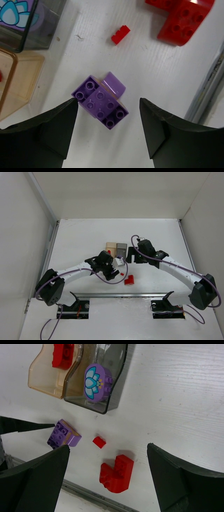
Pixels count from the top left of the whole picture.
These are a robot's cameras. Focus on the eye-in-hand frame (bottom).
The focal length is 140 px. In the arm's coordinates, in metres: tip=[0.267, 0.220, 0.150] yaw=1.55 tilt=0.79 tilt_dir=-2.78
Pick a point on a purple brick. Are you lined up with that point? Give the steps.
Purple brick: pixel (63, 434)
Where the gripper would land if lowered vertically: (133, 429)
Gap right in the picture ≈ -0.132 m
Gap up in the picture ≈ -0.011 m
Picture right, in the arm's axes = (cos(yaw), sin(yaw)) = (cos(1.55), sin(1.55)) = (0.021, 1.000)
Picture up, in the arm's axes = (-sin(yaw), cos(yaw)) = (-1.000, 0.021)
Move = gap right × picture right + gap up × picture up = -0.132 × (0.021, 1.000) + (-0.011) × (-1.000, 0.021) = (0.008, -0.132) m
Goal = tip + move = (0.267, 0.220) + (0.008, -0.132) = (0.275, 0.088) m
Distance to move = √(0.008² + (-0.132)²) = 0.132 m
Lined up (within 0.02 m)? 0.132 ≥ 0.02, so no
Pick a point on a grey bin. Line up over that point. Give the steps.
Grey bin: pixel (117, 378)
Where the gripper would land if lowered vertically: (133, 429)
Gap right in the picture ≈ -0.013 m
Gap up in the picture ≈ 0.083 m
Picture right, in the arm's axes = (cos(yaw), sin(yaw)) = (cos(1.55), sin(1.55)) = (0.021, 1.000)
Picture up, in the arm's axes = (-sin(yaw), cos(yaw)) = (-1.000, 0.021)
Move = gap right × picture right + gap up × picture up = -0.013 × (0.021, 1.000) + 0.083 × (-1.000, 0.021) = (-0.083, -0.011) m
Goal = tip + move = (0.267, 0.220) + (-0.083, -0.011) = (0.184, 0.209) m
Distance to move = √((-0.083)² + (-0.011)²) = 0.084 m
Lined up to begin with (within 0.02 m)? 0.084 ≥ 0.02, so no
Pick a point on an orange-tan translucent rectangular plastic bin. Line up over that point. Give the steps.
Orange-tan translucent rectangular plastic bin: pixel (41, 378)
Where the gripper would land if lowered vertically: (133, 429)
Gap right in the picture ≈ -0.169 m
Gap up in the picture ≈ 0.099 m
Picture right, in the arm's axes = (cos(yaw), sin(yaw)) = (cos(1.55), sin(1.55)) = (0.021, 1.000)
Picture up, in the arm's axes = (-sin(yaw), cos(yaw)) = (-1.000, 0.021)
Move = gap right × picture right + gap up × picture up = -0.169 × (0.021, 1.000) + 0.099 × (-1.000, 0.021) = (-0.103, -0.167) m
Goal = tip + move = (0.267, 0.220) + (-0.103, -0.167) = (0.164, 0.053) m
Distance to move = √((-0.103)² + (-0.167)²) = 0.196 m
Lined up to begin with (within 0.02 m)? 0.196 ≥ 0.02, so no
